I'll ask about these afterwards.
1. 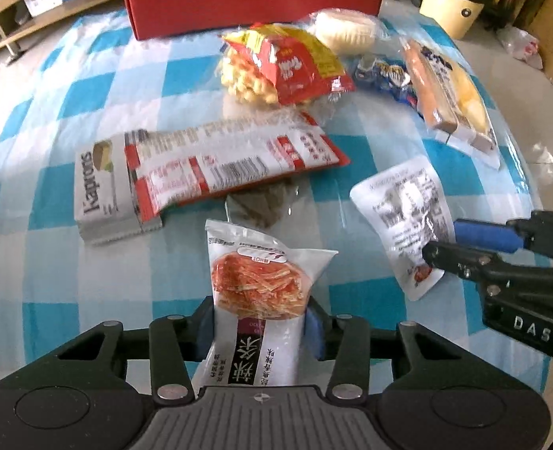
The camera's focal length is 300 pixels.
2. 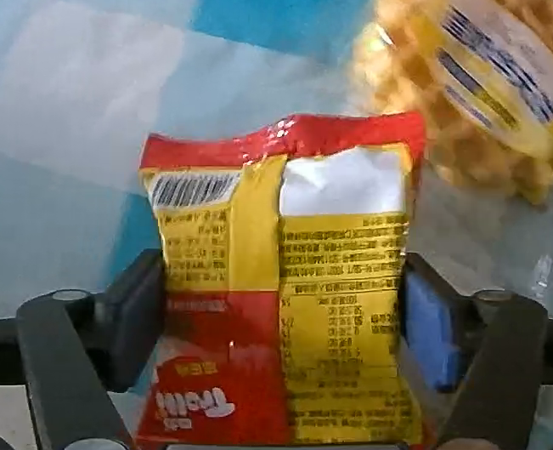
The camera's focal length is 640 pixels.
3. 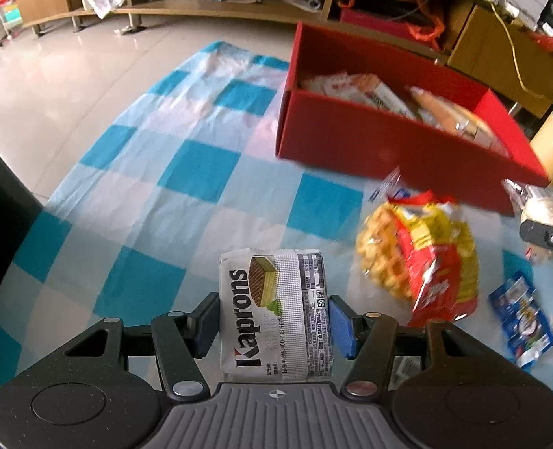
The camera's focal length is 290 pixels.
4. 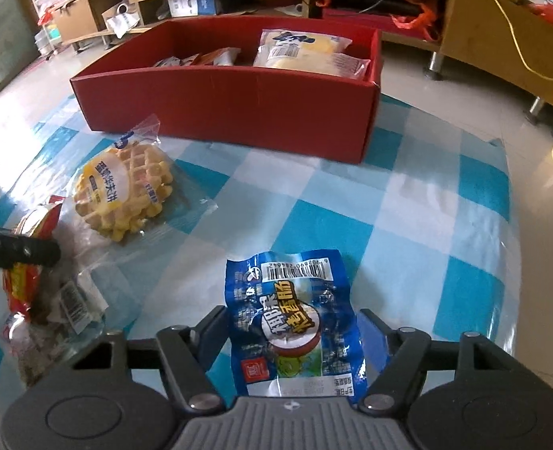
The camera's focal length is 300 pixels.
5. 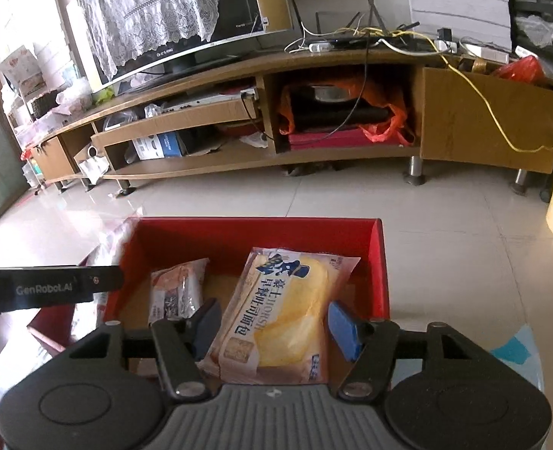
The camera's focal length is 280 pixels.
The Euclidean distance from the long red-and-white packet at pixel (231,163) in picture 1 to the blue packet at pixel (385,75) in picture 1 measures 18 cm.
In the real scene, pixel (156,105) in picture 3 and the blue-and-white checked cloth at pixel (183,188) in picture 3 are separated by 12 cm, point to point.
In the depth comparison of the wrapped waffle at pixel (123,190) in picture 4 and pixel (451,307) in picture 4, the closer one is pixel (451,307) in picture 4.
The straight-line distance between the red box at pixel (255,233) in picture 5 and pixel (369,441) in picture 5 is 23 cm.
